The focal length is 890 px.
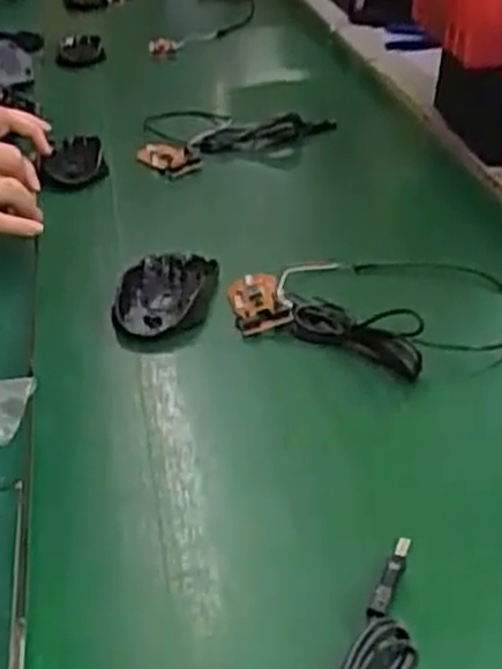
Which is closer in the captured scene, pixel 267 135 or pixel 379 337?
pixel 379 337

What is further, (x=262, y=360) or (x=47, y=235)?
(x=47, y=235)

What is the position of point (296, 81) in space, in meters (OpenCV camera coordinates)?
(0.053, -0.310, 1.134)

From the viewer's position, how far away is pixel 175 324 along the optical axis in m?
0.64

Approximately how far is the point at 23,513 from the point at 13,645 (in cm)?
8.7

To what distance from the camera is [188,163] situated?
34.59 inches

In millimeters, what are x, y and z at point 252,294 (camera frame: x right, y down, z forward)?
(0, -28, 652)

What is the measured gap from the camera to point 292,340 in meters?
0.62

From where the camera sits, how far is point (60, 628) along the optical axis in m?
0.55

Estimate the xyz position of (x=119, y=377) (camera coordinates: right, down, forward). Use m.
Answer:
(-0.088, 0.029, 0.590)

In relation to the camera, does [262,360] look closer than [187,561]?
No

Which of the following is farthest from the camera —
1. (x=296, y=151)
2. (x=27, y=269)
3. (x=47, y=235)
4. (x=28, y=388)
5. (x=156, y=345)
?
(x=296, y=151)

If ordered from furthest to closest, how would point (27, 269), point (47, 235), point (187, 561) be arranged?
point (47, 235)
point (27, 269)
point (187, 561)

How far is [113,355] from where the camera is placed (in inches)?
23.95

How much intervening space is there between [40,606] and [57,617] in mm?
13

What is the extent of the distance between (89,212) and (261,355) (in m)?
0.28

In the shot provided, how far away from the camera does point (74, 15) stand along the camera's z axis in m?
1.54

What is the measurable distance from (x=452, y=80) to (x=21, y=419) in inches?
23.22

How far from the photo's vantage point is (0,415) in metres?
0.52

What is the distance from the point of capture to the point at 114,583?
53.9cm

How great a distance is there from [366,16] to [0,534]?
119.6 centimetres

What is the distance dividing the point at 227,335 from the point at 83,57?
0.74 meters

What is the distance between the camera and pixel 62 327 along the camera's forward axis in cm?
64.4
